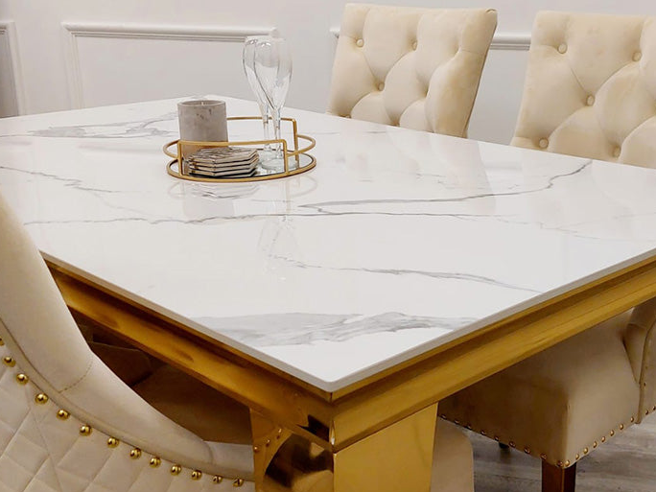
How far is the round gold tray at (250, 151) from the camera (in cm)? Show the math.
Edge pixels: (162, 148), (315, 148)
True span ≈ 25.3 cm
Span in pixels = 315 − 162 = 153 px
Focal length ≈ 940 px
Depth = focal length × true span ÷ span in pixels = 940 × 25.3 ÷ 153 = 155.4 cm
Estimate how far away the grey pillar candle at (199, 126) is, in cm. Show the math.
Edge pixels: (194, 98), (194, 153)
True span ≈ 9.1 cm
Span in pixels = 153 − 98 = 55 px
Depth = focal length × true span ÷ span in pixels = 940 × 9.1 ÷ 55 = 155.5 cm
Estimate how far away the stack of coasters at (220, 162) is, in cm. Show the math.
Edge pixels: (182, 162), (258, 162)
True span ≈ 12.2 cm
Span in pixels = 258 − 182 = 76 px
Depth = focal length × true span ÷ span in pixels = 940 × 12.2 ÷ 76 = 150.9 cm
